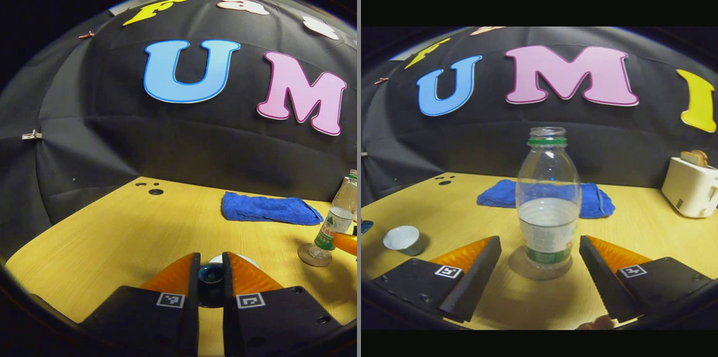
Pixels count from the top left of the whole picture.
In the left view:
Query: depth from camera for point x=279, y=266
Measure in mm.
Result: The camera is 215 mm from point x=279, y=266.
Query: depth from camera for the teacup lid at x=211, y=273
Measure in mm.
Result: The camera is 108 mm from the teacup lid at x=211, y=273.
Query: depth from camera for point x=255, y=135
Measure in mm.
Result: The camera is 474 mm from point x=255, y=135.
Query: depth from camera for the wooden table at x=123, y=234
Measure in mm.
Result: The camera is 331 mm from the wooden table at x=123, y=234.
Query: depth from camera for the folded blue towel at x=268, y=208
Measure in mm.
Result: The camera is 435 mm from the folded blue towel at x=268, y=208.
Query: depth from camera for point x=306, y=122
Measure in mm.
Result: The camera is 382 mm from point x=306, y=122.
